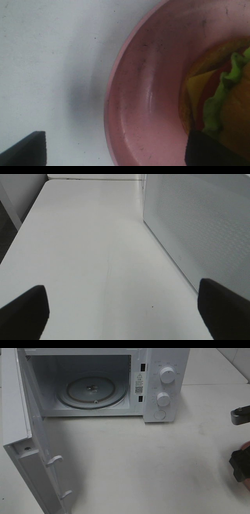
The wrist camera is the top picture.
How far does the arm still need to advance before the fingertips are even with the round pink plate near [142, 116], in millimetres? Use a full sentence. For the fingertips to be even with the round pink plate near [142, 116], the arm must advance 64 millimetres.
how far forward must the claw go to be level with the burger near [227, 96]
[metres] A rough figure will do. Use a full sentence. In the pointing direction, the distance still to close between the jaws and the burger near [227, 96] is 0.01 metres.
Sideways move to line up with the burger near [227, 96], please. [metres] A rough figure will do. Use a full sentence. The side offset from the fingertips to the burger near [227, 96] works out to 0.06 metres right.
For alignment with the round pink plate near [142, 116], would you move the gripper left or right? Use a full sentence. To bring the tool in line with the round pink plate near [142, 116], nudge it right.
